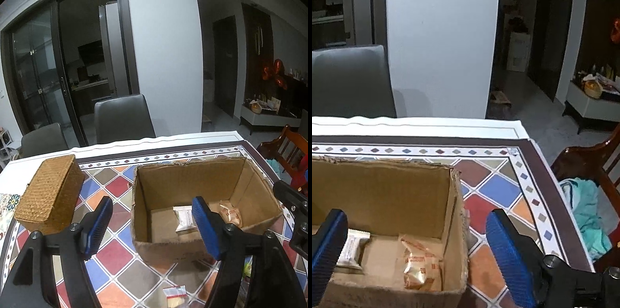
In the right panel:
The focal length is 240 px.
the box @ (x=366, y=190) z distance from camera - 11.0 in.
the spot at pixel (x=485, y=281) camera range - 12.3 in.
distance camera to the spot at pixel (x=462, y=105) - 58.7 in.
